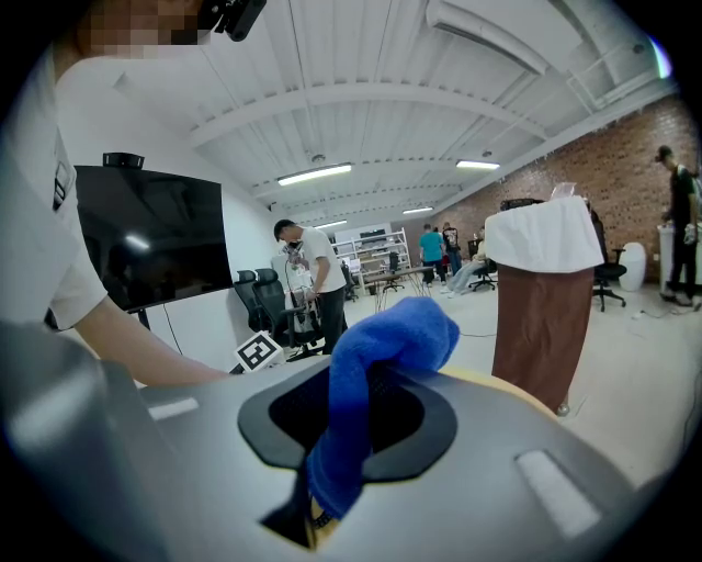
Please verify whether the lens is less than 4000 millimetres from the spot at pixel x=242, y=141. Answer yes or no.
yes
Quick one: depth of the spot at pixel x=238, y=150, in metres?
1.767 metres
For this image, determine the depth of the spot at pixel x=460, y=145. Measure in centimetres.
244.6 centimetres
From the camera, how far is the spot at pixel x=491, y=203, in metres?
3.437 metres
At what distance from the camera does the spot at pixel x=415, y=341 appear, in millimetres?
80 millimetres
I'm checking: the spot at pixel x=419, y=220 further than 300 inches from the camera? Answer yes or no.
no
